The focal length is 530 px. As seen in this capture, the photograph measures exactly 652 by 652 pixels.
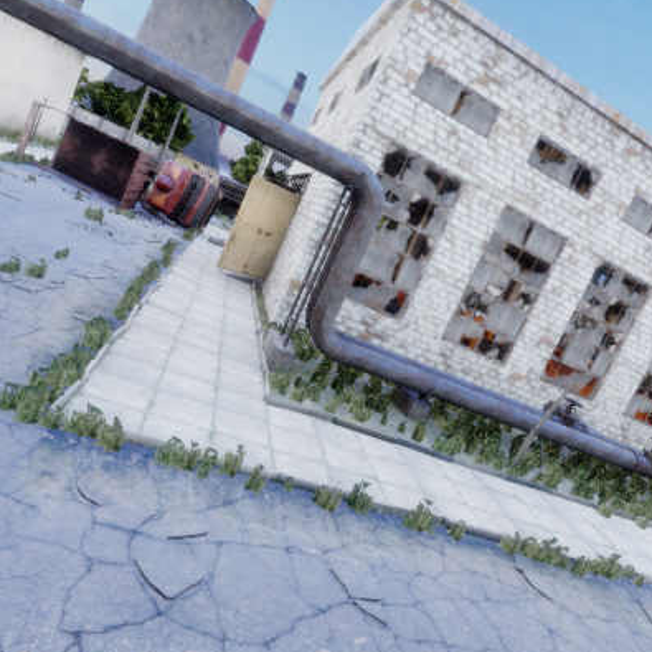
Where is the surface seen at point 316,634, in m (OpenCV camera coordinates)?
(-0.07, 3.09, 5.31)

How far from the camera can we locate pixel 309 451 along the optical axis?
30.9 feet

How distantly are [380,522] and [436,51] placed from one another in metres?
14.0

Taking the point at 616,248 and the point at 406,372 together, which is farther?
the point at 616,248

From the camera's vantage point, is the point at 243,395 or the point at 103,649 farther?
the point at 243,395

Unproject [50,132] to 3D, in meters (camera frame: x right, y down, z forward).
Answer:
(-22.17, -15.85, 47.04)

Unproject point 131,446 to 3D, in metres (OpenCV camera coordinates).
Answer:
(-2.52, 1.60, 7.38)

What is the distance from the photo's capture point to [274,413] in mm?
10487

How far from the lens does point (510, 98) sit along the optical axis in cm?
1652

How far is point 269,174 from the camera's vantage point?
7752 cm

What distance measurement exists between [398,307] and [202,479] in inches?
606

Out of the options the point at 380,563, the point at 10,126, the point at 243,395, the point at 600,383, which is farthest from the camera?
the point at 10,126

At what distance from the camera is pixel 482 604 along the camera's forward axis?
688 cm

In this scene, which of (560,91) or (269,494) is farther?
(560,91)

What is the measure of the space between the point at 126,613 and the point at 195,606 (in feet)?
2.03

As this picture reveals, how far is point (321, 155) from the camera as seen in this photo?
1188 centimetres

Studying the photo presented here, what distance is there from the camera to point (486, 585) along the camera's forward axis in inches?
291

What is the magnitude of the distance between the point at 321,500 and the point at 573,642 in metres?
4.00

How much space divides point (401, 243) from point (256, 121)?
25430 mm

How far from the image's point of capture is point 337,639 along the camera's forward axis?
5349mm

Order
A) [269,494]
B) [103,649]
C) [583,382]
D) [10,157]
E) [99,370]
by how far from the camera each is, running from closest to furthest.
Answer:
[103,649] < [269,494] < [99,370] < [583,382] < [10,157]

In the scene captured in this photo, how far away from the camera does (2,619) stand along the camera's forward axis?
4.35 metres

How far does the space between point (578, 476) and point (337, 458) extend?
8833mm
